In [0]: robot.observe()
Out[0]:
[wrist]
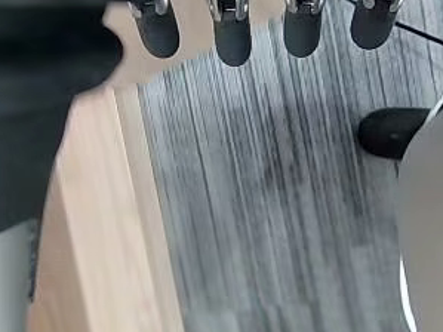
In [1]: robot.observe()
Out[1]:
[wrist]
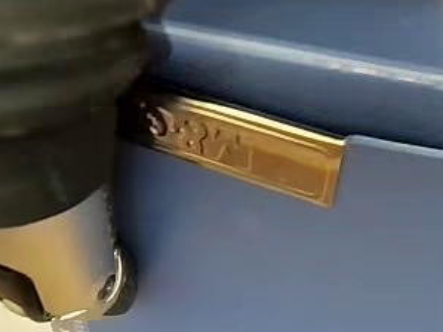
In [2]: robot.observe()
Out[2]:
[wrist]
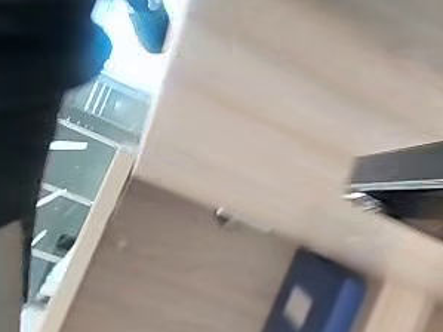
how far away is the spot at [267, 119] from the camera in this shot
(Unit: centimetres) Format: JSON {"answer_cm": 14.3}
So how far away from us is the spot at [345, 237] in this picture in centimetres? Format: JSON {"answer_cm": 36.2}
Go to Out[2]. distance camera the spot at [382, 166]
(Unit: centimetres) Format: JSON {"answer_cm": 10.7}
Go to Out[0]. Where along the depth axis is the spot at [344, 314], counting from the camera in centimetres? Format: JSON {"answer_cm": 59.1}
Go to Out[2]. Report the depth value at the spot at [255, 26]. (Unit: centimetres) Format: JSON {"answer_cm": 9.2}
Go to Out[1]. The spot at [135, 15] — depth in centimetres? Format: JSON {"answer_cm": 6.9}
